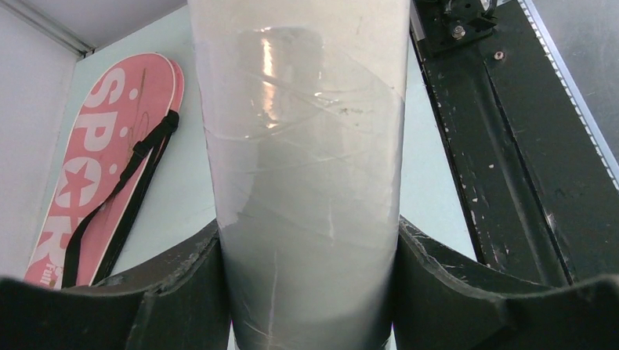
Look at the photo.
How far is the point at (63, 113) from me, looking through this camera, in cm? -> 74.2
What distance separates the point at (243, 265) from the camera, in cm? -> 9.3
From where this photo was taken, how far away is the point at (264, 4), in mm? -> 69
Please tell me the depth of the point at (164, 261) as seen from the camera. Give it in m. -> 0.089
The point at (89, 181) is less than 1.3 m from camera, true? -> Yes
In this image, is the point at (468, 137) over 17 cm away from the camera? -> Yes
